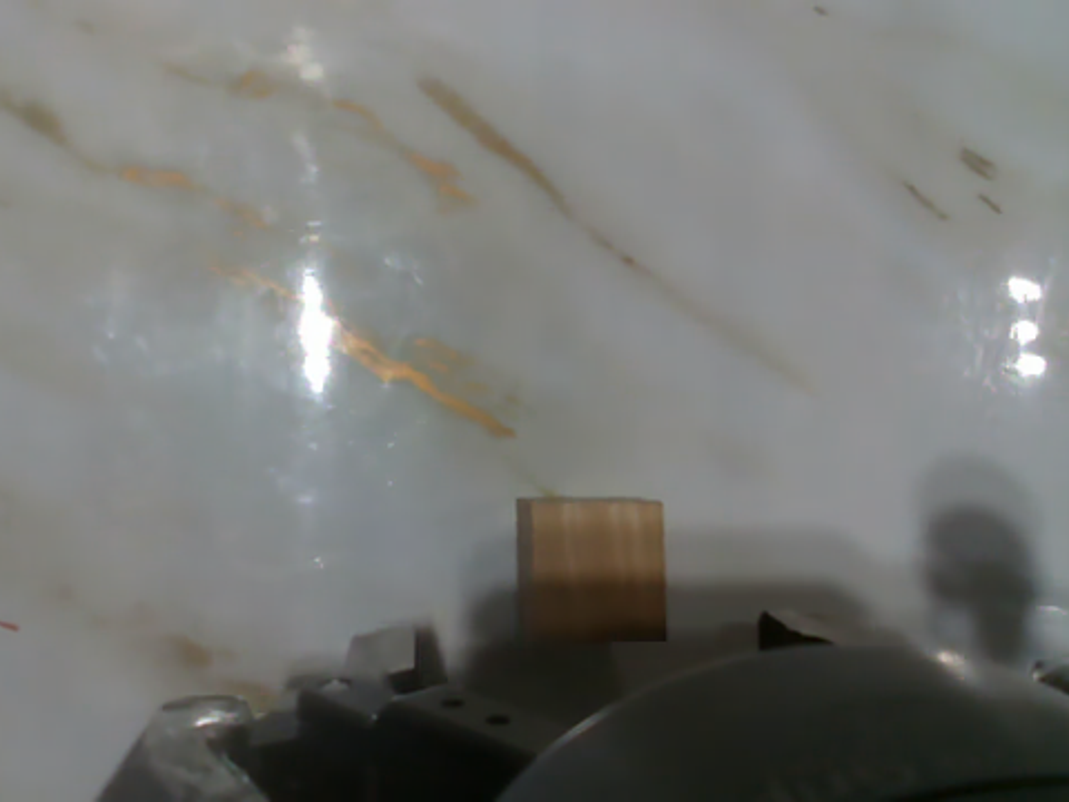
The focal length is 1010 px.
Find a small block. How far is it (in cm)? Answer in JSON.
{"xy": [593, 566], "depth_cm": 22.3}
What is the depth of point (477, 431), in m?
0.253
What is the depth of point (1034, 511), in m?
0.255
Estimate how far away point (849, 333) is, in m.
0.257
